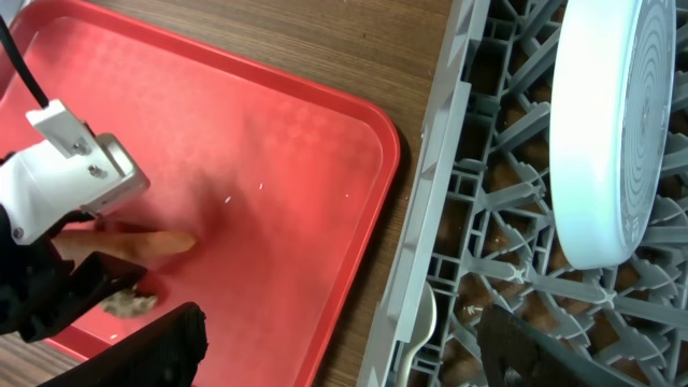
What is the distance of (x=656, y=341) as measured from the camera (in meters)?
0.259

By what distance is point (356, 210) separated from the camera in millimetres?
308

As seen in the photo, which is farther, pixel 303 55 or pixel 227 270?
pixel 303 55

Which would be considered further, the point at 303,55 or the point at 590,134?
the point at 303,55

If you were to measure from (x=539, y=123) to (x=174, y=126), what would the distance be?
1.042 feet

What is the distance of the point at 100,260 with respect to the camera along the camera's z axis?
24.2 centimetres

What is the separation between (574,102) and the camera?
144mm

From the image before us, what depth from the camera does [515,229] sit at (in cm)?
27.0

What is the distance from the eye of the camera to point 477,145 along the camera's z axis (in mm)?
298

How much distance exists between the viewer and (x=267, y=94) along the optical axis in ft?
1.081

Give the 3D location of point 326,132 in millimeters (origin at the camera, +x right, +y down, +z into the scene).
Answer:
(-13, -55, 320)

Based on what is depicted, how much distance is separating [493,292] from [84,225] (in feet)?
1.177

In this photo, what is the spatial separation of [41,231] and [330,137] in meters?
0.217

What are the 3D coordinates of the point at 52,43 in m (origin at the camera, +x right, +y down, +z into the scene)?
(-0.295, -0.153, 0.354)

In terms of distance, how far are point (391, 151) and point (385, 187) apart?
34 millimetres

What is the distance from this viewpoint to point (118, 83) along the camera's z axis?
0.342 metres

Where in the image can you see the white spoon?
(423,321)

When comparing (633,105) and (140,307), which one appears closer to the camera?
(633,105)
